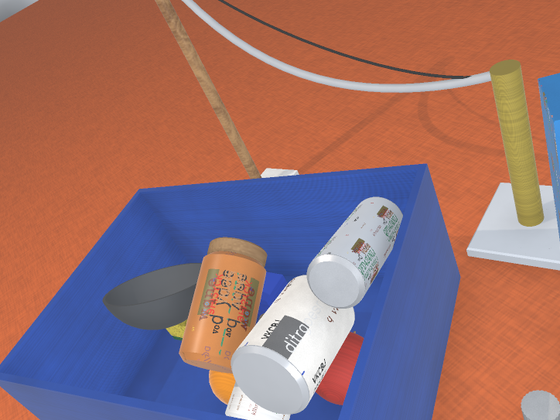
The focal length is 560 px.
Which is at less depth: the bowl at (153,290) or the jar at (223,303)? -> The jar.
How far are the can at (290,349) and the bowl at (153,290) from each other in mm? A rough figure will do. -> Roughly 291 millimeters in a straight line.
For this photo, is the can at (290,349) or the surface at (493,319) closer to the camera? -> The can at (290,349), I think.
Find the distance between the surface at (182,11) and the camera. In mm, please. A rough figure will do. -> About 2158 millimeters from the camera.
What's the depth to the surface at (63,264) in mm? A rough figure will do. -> 1039 millimeters or so.
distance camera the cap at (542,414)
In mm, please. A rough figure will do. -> 471 millimeters from the camera.
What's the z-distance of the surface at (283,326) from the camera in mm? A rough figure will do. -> Estimated at 463 millimeters.
